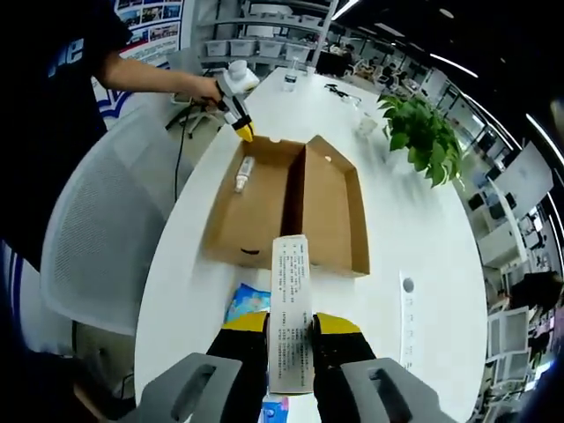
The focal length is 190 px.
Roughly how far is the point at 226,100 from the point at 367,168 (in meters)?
0.481

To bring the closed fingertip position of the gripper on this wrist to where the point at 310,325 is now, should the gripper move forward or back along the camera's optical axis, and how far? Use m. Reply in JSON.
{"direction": "back", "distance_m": 0.030}

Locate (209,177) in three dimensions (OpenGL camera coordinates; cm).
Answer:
(-20.6, 12.4, -42.9)

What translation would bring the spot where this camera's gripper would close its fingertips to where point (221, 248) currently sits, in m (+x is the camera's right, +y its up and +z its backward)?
(-0.117, 0.022, -0.145)

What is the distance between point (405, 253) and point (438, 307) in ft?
0.682

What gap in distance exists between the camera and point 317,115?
2.302 feet

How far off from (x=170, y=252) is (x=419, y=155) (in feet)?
2.335

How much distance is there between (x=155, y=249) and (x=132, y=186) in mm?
150

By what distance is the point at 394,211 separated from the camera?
50.6 cm

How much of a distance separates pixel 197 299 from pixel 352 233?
353mm

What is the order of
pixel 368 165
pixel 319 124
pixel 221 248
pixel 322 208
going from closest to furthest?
1. pixel 221 248
2. pixel 322 208
3. pixel 368 165
4. pixel 319 124

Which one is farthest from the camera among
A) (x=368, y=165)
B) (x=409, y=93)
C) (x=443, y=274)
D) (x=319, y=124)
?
(x=409, y=93)

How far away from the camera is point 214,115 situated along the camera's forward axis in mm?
1728

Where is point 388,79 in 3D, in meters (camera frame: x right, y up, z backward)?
(2.968, 4.471, -3.757)

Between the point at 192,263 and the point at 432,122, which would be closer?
the point at 192,263

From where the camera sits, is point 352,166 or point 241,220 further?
point 352,166

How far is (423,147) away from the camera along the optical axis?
1.431ft

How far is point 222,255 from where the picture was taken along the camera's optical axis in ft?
0.988

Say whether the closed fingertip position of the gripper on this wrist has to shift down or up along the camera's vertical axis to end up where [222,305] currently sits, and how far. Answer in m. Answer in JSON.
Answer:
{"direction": "down", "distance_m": 0.087}

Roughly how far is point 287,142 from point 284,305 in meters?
0.399

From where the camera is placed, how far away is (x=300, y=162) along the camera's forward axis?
1.414 feet

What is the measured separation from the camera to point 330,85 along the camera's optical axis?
1.028 meters

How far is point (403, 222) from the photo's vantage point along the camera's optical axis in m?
0.492

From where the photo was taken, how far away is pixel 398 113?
0.394m

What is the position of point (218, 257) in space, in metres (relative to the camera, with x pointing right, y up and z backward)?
(-0.128, -0.056, -0.314)

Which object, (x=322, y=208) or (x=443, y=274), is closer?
(x=322, y=208)

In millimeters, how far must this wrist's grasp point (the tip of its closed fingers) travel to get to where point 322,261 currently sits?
189
